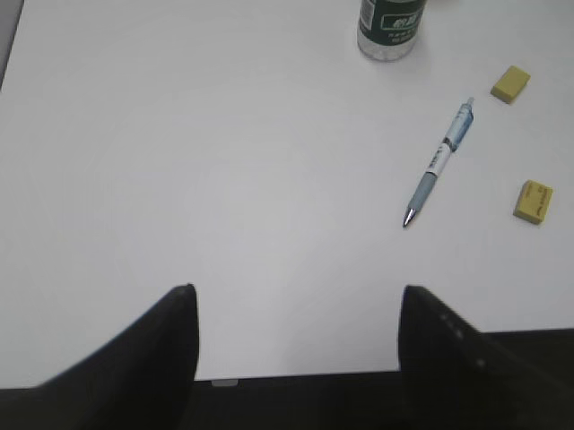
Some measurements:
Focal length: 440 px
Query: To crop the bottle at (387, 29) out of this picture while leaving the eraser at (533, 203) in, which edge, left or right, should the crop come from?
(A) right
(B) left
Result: (B)
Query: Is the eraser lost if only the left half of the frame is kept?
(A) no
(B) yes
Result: (B)
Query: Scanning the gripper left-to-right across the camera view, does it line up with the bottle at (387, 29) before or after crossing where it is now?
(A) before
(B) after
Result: (B)
